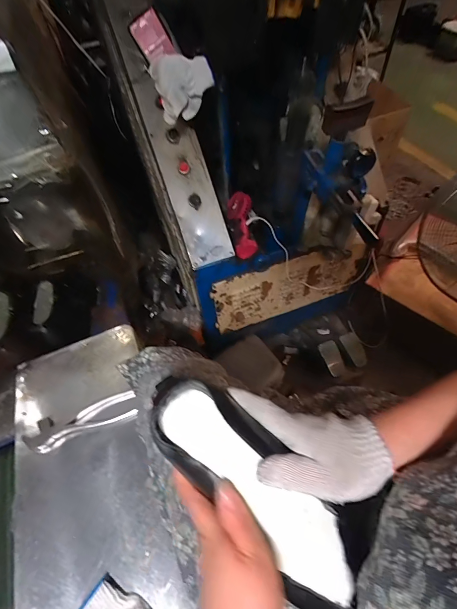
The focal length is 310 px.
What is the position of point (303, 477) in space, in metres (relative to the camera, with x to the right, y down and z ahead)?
(0.064, 0.147, 0.266)

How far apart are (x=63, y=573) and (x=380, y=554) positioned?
0.411 metres

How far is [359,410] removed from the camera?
453mm

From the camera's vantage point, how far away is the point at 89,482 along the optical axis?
46.9 cm

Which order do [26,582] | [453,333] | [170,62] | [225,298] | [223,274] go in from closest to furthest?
[26,582], [170,62], [223,274], [225,298], [453,333]

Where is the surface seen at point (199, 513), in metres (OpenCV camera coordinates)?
(-0.026, 0.186, 0.278)

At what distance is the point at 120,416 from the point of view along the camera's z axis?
1.690 feet

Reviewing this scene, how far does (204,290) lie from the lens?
956 millimetres

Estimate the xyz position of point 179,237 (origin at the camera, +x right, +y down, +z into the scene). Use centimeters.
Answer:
(-13.9, -19.1, 89.7)

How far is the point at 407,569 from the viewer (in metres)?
0.192

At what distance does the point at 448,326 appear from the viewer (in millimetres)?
1252

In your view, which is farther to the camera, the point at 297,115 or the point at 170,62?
the point at 297,115

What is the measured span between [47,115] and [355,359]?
50.86 inches

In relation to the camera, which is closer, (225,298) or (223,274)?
(223,274)

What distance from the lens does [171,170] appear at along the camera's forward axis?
2.751 ft

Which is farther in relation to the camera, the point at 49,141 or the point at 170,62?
the point at 170,62

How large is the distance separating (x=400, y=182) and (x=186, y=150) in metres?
1.784

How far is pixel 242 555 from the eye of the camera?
0.792ft

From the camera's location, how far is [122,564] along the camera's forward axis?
1.342 ft

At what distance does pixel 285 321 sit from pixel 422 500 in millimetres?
1229

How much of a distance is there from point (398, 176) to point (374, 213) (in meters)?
1.426

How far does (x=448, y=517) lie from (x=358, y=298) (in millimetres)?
1312

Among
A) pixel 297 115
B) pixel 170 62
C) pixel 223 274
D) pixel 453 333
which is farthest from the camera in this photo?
pixel 453 333
